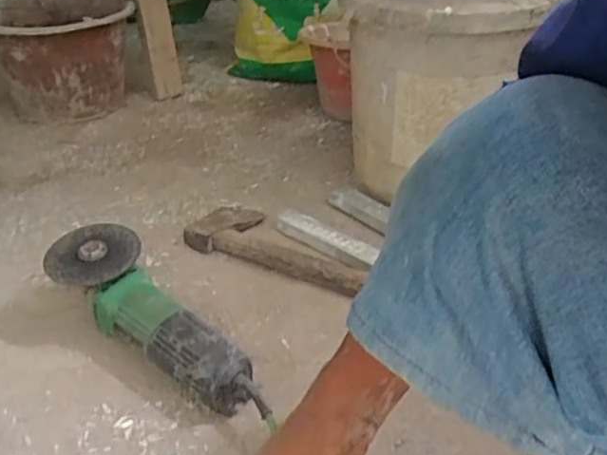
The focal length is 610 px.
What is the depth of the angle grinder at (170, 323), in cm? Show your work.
Endpoints: (76, 229), (272, 430)
Physical span ≈ 28.9 cm
Span in pixels = √((272 - 76)² + (430 - 229)²) = 281 px
Depth = focal length · physical span / span in pixels = 610 · 28.9 / 281 = 62.7 cm
